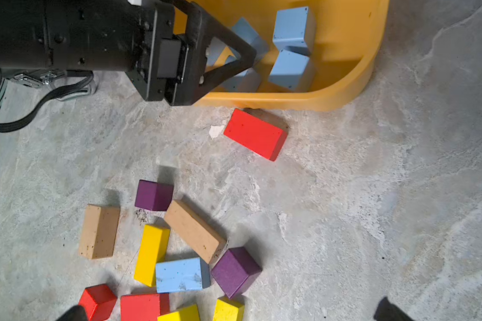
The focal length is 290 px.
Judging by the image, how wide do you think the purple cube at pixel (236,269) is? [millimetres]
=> Best guess: 37 mm.
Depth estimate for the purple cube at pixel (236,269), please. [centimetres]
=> Estimated at 25.4 cm.
